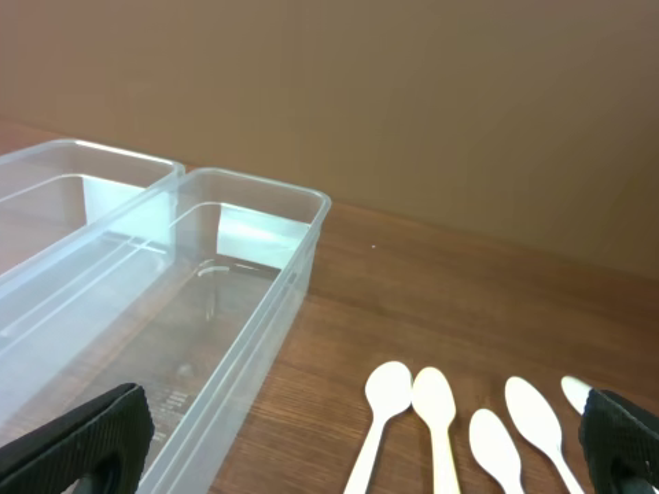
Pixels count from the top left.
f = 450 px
[request] Do you think the spoons at (481, 426) or the containers at (150, 302) is closer to the camera?
[A] the spoons
[B] the containers
[reply] A
[request] closer one? the spot at pixel (394, 225) / the spot at pixel (19, 316)
[A] the spot at pixel (394, 225)
[B] the spot at pixel (19, 316)
[reply] B
[request] Range to the spot at pixel (401, 19)?
[A] 34.8 inches
[B] 60.1 inches
[C] 20.1 inches
[D] 103.7 inches
[reply] C
[request] So how far away from us is the spot at pixel (538, 118) in this picture?
[A] 70.3 inches
[B] 37.9 inches
[C] 20.4 inches
[D] 11.0 inches
[reply] C
[request] What's the camera's distance to the spot at pixel (256, 225)?
[A] 17.1 inches
[B] 33.1 inches
[C] 8.9 inches
[D] 4.6 inches
[reply] A
